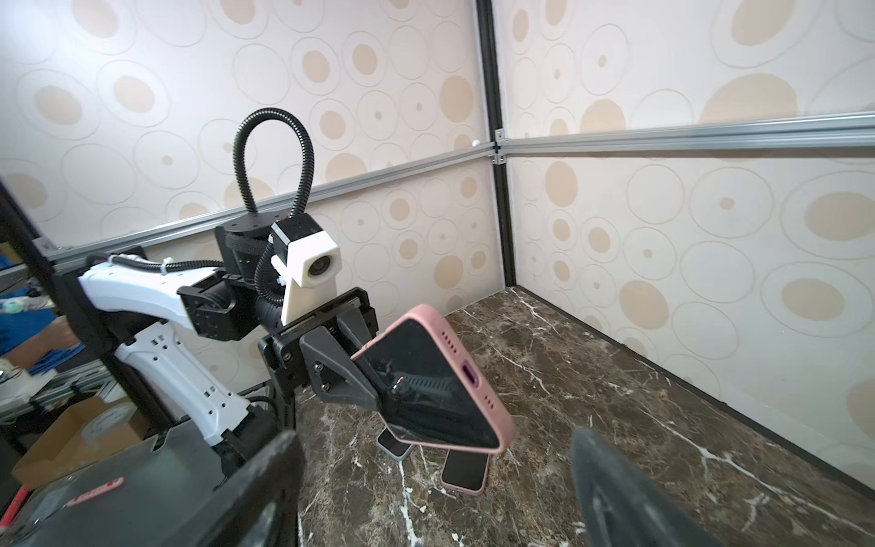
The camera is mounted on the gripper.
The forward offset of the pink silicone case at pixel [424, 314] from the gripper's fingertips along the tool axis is 5.3 cm.
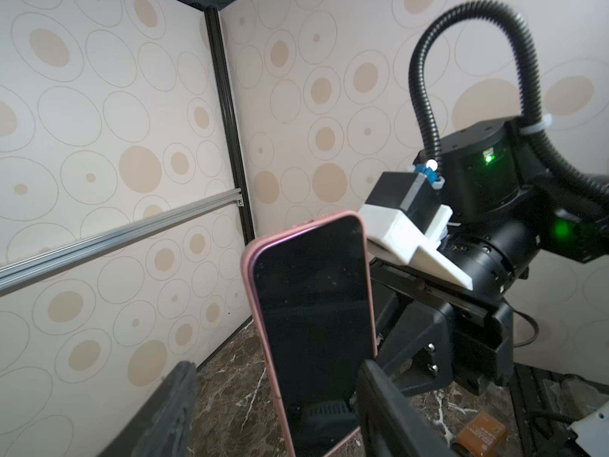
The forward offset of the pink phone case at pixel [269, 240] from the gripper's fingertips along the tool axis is 5.0 cm.
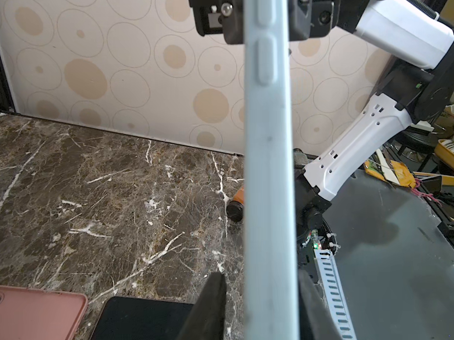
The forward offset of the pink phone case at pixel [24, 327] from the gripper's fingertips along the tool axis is 12.9 cm.
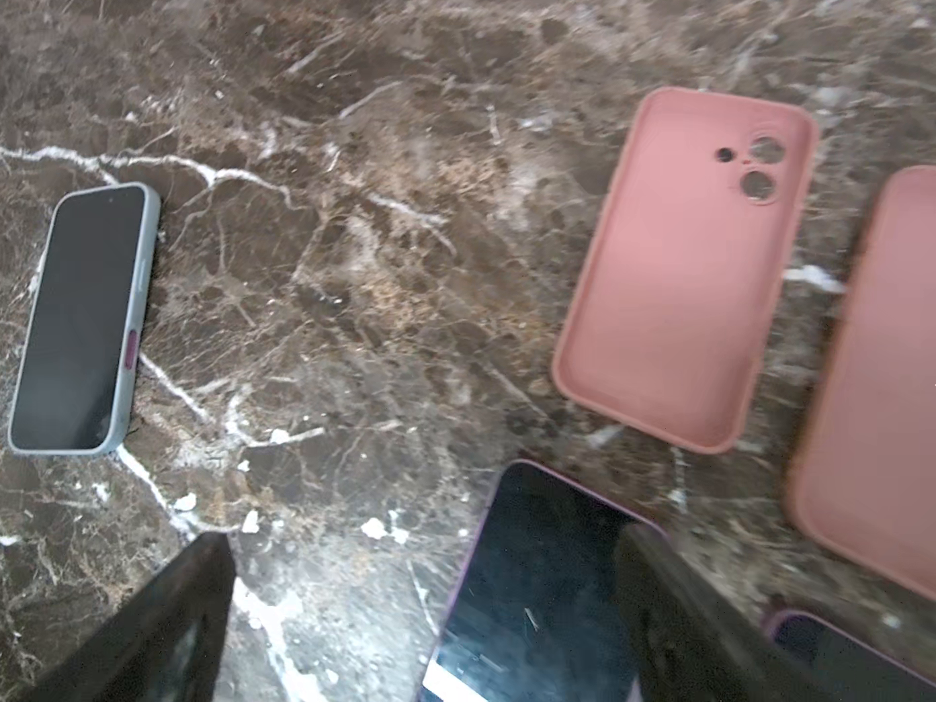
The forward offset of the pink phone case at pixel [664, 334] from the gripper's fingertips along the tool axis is 10.6 cm.
